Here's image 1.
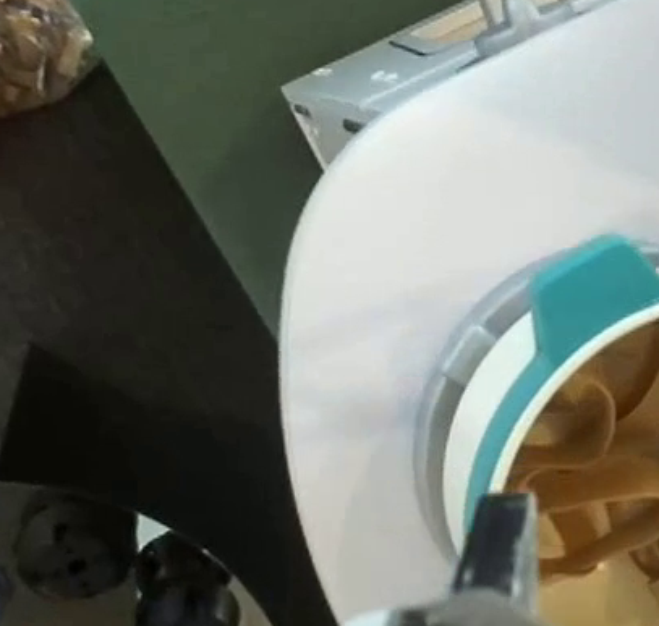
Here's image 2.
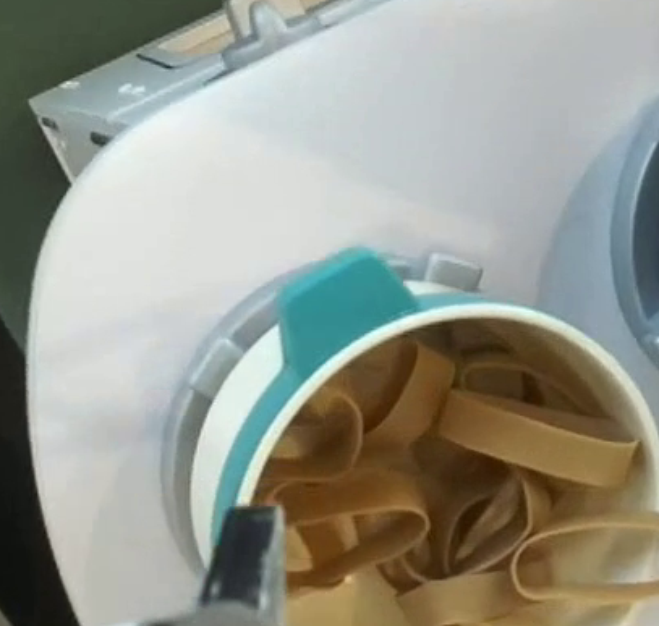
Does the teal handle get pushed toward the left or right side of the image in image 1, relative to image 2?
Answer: right
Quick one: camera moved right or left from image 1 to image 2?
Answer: right
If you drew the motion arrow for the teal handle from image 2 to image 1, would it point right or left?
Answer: right
